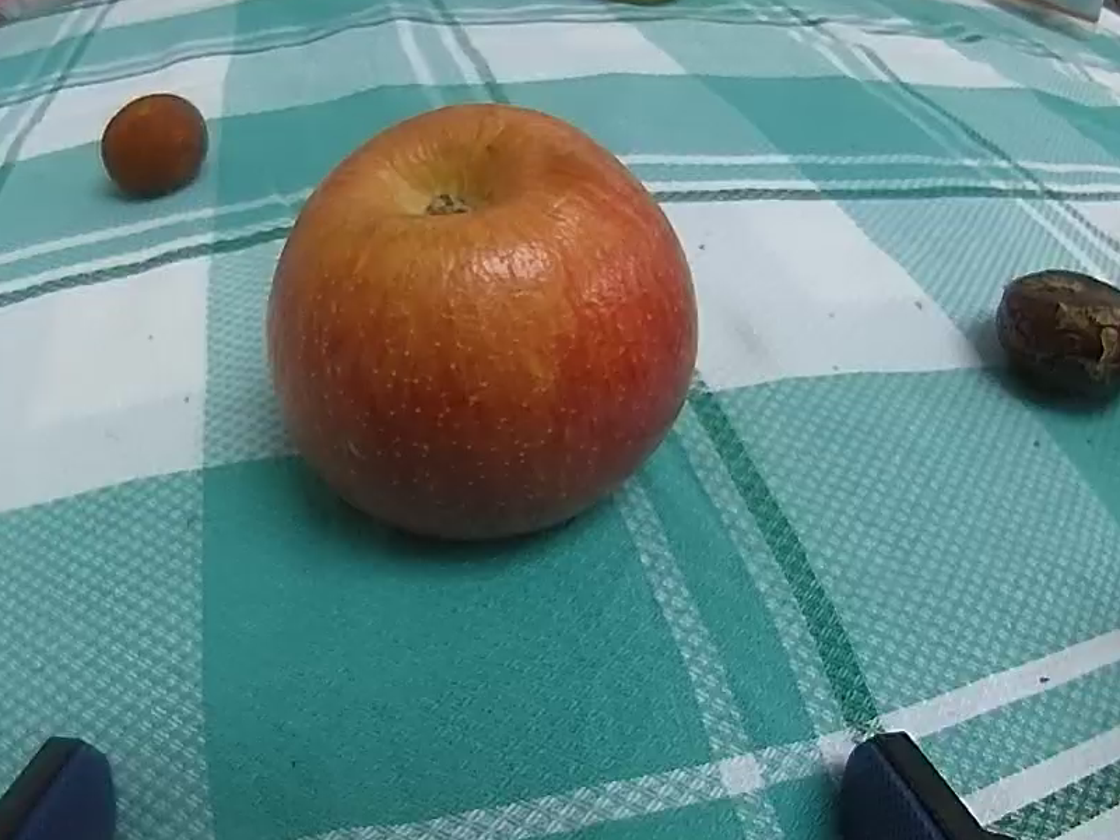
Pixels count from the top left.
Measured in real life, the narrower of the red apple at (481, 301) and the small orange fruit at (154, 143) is the small orange fruit.
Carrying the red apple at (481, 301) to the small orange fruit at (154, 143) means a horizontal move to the left in the frame.
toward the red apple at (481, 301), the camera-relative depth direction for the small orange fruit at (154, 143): closer
